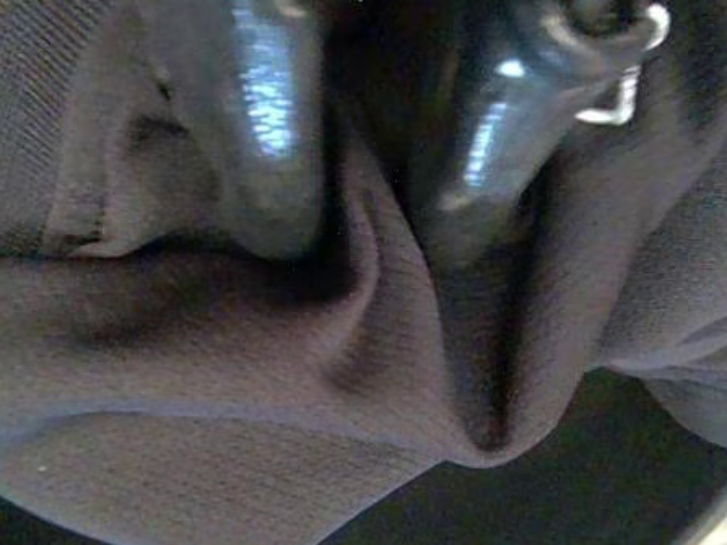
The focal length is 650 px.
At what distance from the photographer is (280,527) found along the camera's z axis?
0.095 meters

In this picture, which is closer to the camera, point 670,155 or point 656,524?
point 670,155

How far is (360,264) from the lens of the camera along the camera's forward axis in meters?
0.075

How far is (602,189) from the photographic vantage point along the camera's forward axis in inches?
3.37

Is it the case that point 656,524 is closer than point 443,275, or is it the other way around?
point 443,275

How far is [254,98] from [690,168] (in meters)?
0.063

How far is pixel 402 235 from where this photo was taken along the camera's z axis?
7.6cm

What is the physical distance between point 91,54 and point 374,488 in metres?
0.073

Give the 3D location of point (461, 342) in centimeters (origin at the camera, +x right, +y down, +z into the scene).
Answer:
(1.4, 1.0, 9.1)

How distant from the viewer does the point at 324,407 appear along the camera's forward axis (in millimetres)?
76

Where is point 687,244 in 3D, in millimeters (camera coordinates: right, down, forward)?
(49, -4, 98)

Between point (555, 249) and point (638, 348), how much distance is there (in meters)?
0.031

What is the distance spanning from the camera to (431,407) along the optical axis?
8.1 cm

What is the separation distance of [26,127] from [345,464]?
0.067m

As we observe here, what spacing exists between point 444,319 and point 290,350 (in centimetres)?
2.4

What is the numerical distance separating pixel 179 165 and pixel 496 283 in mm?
46

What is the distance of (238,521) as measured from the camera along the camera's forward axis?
94 mm

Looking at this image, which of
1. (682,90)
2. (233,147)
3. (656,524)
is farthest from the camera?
(656,524)

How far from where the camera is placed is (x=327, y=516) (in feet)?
0.313

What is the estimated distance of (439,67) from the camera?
0.206 feet

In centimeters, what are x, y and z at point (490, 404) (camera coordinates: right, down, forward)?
(1.8, 1.9, 9.2)

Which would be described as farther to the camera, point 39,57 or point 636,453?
point 636,453

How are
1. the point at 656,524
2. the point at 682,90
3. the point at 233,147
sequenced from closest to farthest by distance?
the point at 233,147 < the point at 682,90 < the point at 656,524
